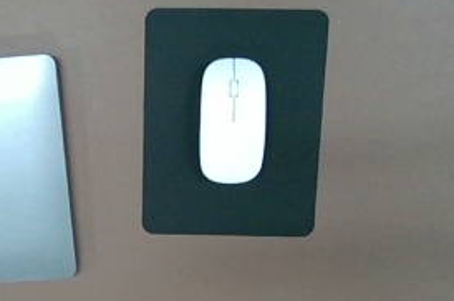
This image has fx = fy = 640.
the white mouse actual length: 11.1cm
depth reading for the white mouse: 57.0cm
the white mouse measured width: 5.8cm
